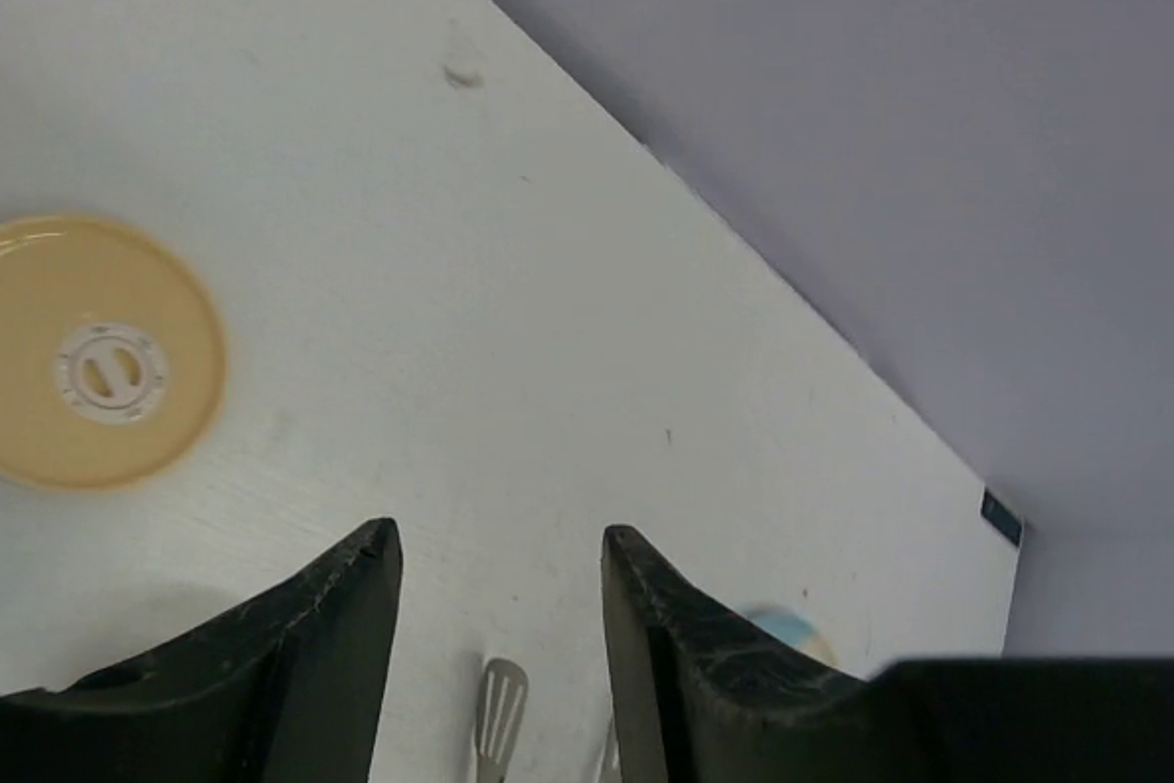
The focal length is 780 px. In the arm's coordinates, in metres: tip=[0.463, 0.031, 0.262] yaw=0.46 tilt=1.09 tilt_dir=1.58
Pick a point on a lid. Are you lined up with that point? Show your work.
Lid: at (70, 345)
Going straight down, the gripper lands at: (159, 506)
Gap right in the picture: about -0.038 m
Gap up in the picture: about 0.067 m
Picture right, in the arm's axes = (cos(yaw), sin(yaw)) = (cos(0.46), sin(0.46)) = (0.896, 0.444)
Picture up, in the arm's axes = (-sin(yaw), cos(yaw)) = (-0.444, 0.896)
Move = gap right * picture right + gap up * picture up = -0.038 * (0.896, 0.444) + 0.067 * (-0.444, 0.896) = (-0.064, 0.043) m
New position = tip + move = (0.463, 0.031) + (-0.064, 0.043) = (0.399, 0.074) m
Length of the move = sqrt((-0.064)^2 + 0.043^2) = 0.077 m
Lined up (within 0.02 m)? 0.077 >= 0.02, so no
